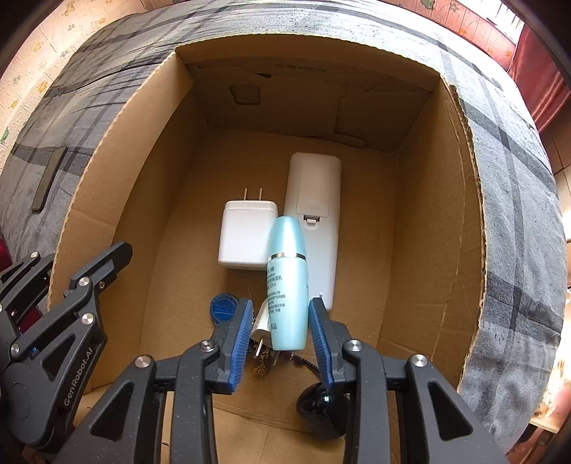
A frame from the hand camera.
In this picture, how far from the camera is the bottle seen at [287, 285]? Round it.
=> 0.12 meters
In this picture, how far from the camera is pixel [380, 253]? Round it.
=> 0.17 meters
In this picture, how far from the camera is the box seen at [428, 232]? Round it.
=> 0.12 meters
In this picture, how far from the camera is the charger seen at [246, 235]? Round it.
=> 0.16 meters
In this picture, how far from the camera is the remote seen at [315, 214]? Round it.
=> 0.17 meters
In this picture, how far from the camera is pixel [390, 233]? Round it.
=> 0.18 meters
